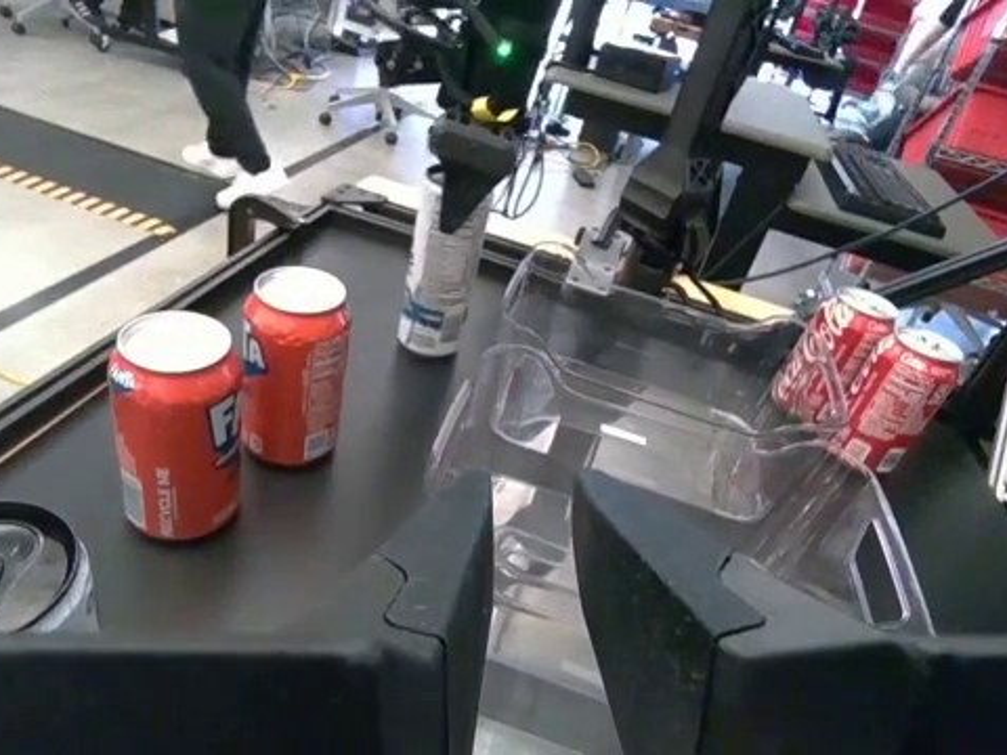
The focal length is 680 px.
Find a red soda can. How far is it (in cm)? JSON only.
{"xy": [852, 324], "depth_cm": 59.6}
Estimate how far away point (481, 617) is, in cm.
8.6
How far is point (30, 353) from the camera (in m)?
1.93
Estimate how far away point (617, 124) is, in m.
1.12
